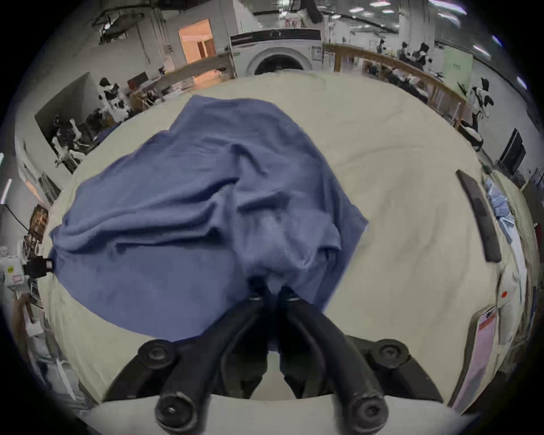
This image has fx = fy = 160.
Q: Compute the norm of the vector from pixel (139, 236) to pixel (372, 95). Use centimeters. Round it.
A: 61
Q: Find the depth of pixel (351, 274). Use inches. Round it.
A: 4
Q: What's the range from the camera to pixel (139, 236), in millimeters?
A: 187
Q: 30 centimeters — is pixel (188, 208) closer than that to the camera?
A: Yes.
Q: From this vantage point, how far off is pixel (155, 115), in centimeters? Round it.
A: 43
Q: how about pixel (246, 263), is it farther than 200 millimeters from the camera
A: No.
